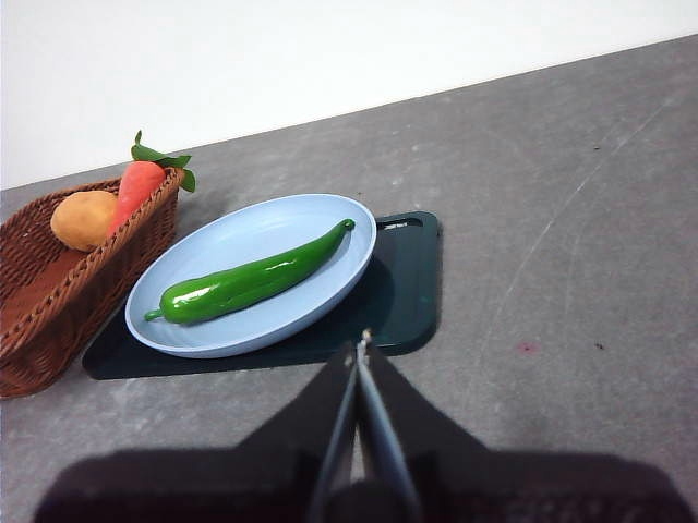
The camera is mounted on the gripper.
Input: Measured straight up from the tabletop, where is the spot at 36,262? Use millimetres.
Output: 21mm
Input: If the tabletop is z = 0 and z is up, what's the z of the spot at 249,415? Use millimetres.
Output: 0mm
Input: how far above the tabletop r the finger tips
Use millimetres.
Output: 120mm
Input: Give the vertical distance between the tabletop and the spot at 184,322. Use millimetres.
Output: 17mm
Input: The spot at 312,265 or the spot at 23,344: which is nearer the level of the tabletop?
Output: The spot at 312,265
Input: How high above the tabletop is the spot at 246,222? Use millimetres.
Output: 23mm
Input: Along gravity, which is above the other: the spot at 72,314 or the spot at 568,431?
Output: The spot at 72,314
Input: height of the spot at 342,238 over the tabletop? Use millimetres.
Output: 18mm
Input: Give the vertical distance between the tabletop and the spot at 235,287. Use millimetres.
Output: 29mm
